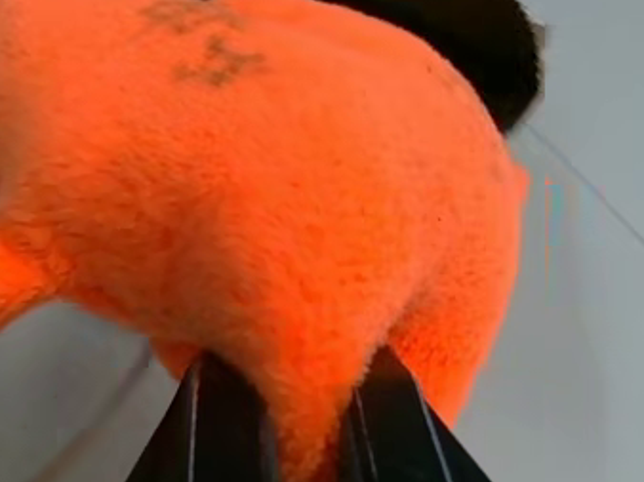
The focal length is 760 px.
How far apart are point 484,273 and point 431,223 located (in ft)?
0.061

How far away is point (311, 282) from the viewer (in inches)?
2.89

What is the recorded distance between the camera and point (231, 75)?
86 mm

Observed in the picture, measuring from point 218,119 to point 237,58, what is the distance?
1.0 cm

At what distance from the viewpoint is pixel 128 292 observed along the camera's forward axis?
0.087m

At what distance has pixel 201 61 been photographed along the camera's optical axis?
8.9 centimetres

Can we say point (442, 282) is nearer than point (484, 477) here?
No

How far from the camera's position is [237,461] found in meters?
0.063

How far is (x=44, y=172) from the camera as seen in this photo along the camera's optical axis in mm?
87

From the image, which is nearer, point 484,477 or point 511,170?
point 484,477

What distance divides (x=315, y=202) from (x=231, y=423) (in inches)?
0.93

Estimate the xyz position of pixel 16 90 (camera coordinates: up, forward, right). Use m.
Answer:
(0.020, 0.095, -0.040)

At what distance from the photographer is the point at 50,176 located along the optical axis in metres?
0.087

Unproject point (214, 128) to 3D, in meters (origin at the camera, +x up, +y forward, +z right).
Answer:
(0.012, 0.082, -0.012)

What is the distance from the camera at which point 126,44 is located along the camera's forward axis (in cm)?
9.4

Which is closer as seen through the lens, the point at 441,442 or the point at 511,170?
the point at 441,442

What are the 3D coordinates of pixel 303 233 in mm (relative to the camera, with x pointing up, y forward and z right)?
(1, 75, -2)

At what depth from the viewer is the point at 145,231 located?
83 mm

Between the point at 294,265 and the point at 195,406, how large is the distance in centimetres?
1.7

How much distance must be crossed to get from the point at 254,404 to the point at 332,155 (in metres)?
0.027
